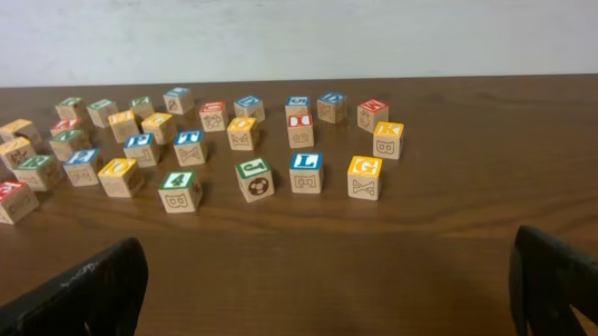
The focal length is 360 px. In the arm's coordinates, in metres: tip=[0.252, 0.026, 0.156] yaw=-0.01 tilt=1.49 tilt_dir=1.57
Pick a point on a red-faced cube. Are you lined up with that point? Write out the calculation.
Red-faced cube: pixel (8, 201)
Spot straight below the gripper: below the picture
Gap right in the picture ≈ -0.319 m
Gap up in the picture ≈ 0.206 m
Picture right, in the arm's axes = (cos(yaw), sin(yaw)) = (cos(-0.01), sin(-0.01)) = (1.000, -0.010)
Picture up, in the arm's axes = (-sin(yaw), cos(yaw)) = (0.010, 1.000)
Move = gap right × picture right + gap up × picture up = -0.319 × (1.000, -0.010) + 0.206 × (0.010, 1.000) = (-0.317, 0.209) m
Goal = tip + move = (0.252, 0.026) + (-0.317, 0.209) = (-0.065, 0.235) m
Distance to move = √((-0.317)² + 0.209²) = 0.380 m
Lined up (within 0.02 m)? 0.380 ≥ 0.02, so no
